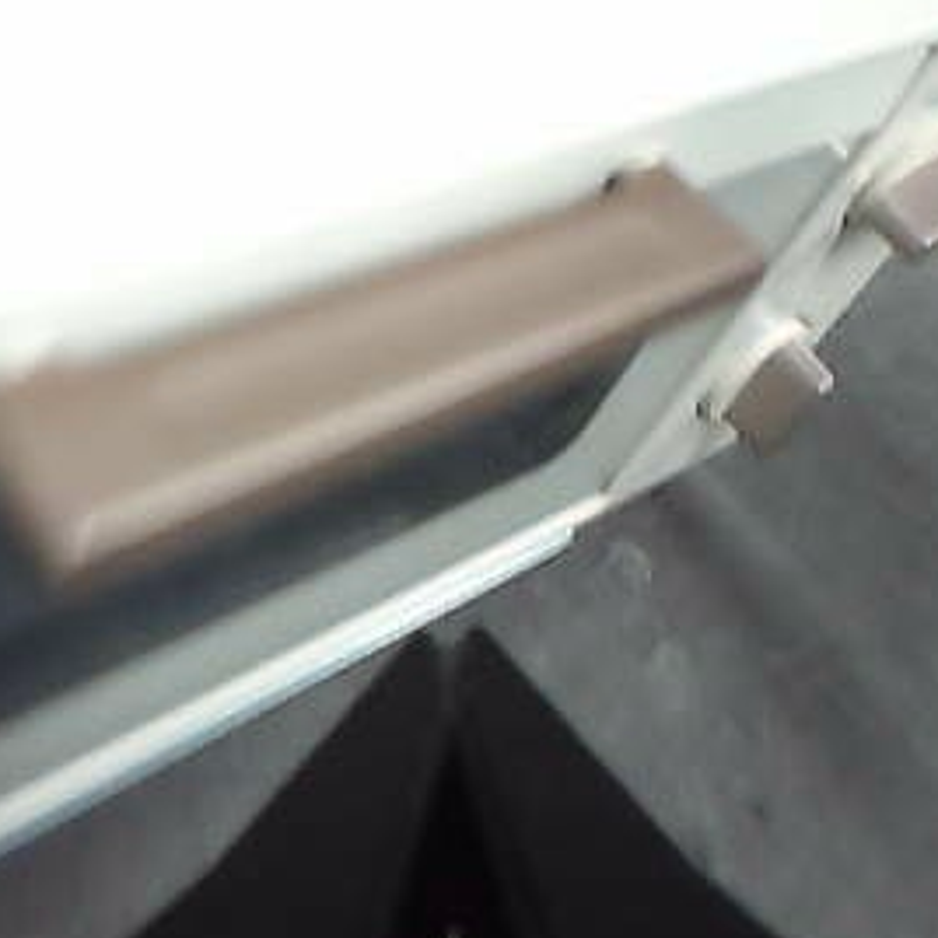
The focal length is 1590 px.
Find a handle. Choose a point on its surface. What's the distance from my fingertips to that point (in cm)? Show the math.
Where the fingertips would meet: pixel (466, 674), depth: about 12.3 cm
Handle: pixel (120, 456), depth: about 19.6 cm
Ahead = object depth - fingertip depth = 19.6 - 12.3 = 7.3 cm
Right of the fingertips: about -4.2 cm
Down from the fingertips: about -0.9 cm
Distance = sqrt(ahead^2 + right^2 + down^2) = sqrt(7.3^2 + (-4.2)^2 + (-0.9)^2) = 8.5 cm
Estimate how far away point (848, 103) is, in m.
0.315
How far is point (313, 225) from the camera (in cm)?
21.9
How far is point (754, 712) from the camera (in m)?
0.454
